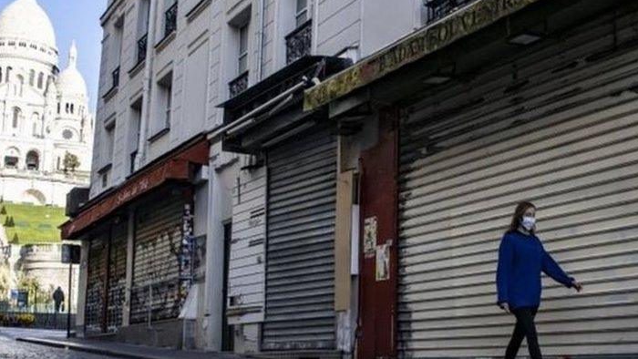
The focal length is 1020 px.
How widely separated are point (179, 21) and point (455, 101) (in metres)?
10.9

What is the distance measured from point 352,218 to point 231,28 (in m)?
6.61

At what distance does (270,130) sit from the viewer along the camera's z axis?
14.7m

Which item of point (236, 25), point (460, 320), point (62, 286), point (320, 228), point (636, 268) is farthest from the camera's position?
point (62, 286)

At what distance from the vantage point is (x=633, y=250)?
28.3 feet

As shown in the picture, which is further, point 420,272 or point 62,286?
point 62,286

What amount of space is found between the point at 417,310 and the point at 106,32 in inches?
715

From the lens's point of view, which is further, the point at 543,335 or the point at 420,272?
the point at 420,272

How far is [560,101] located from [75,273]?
5919 cm

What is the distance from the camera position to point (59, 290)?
37.6 meters

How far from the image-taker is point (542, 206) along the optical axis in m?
9.74

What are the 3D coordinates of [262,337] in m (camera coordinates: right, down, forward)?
(-0.85, 2.34, 15.10)

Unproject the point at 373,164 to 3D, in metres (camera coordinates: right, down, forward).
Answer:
(0.67, -0.19, 12.69)

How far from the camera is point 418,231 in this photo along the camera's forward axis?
1169cm

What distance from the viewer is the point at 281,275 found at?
14.7m

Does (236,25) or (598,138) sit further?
(236,25)

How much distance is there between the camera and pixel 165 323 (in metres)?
18.6

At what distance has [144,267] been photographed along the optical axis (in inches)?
820

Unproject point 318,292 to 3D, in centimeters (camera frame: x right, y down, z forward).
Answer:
(-1, 151, 1370)

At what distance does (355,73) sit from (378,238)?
6.88 feet

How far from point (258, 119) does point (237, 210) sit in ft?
7.45

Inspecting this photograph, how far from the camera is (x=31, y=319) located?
3894 cm

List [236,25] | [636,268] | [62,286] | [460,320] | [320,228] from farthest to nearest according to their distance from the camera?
[62,286], [236,25], [320,228], [460,320], [636,268]
